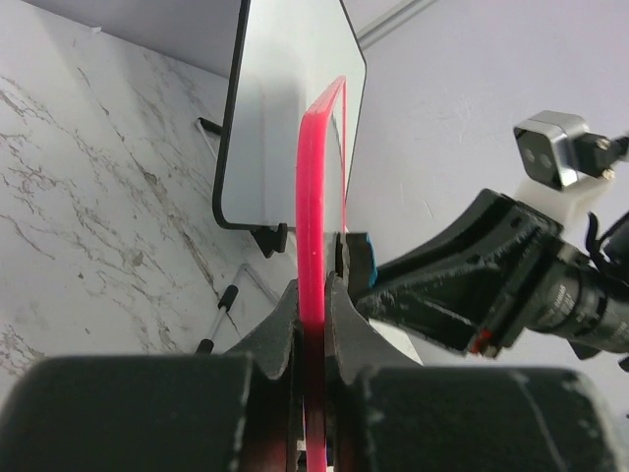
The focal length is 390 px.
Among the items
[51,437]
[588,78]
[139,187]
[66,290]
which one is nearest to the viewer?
[51,437]

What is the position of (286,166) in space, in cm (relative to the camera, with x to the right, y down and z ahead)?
(-3.5, -7.3, 39.8)

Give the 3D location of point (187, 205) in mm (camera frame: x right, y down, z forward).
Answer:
(-119, -29, 345)

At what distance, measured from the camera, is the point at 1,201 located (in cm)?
19.9

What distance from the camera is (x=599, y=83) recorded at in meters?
0.671

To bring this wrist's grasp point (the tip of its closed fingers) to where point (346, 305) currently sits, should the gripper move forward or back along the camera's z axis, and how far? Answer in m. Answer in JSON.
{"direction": "back", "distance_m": 0.038}

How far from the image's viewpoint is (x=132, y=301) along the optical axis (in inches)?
9.59

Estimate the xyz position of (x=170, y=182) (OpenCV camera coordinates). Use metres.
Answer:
(-0.132, -0.049, 0.340)

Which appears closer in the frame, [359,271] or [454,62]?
[359,271]

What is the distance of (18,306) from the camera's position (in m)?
0.183

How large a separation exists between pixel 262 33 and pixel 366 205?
552mm

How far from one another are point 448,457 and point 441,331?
0.234m

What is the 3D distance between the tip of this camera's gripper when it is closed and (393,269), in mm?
120

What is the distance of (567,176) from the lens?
0.227 m

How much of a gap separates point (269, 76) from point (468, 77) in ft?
1.771

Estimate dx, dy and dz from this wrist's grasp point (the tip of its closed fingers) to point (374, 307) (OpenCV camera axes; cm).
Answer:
(3.6, 2.6, 9.6)

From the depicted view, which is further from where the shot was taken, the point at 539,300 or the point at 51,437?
the point at 539,300

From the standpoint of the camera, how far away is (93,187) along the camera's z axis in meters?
0.259

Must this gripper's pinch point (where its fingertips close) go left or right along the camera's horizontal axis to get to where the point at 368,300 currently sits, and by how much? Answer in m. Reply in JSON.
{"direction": "right", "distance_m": 0.032}

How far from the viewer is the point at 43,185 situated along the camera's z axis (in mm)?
226

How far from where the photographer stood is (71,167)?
9.86 inches

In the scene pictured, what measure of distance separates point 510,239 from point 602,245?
0.098 meters

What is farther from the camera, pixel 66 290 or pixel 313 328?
pixel 66 290

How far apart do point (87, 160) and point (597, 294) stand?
356mm

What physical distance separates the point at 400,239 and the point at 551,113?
1.975 feet

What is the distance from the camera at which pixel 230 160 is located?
0.299 m

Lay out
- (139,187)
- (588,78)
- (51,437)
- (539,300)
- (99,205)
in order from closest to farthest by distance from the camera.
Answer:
(51,437)
(539,300)
(99,205)
(139,187)
(588,78)
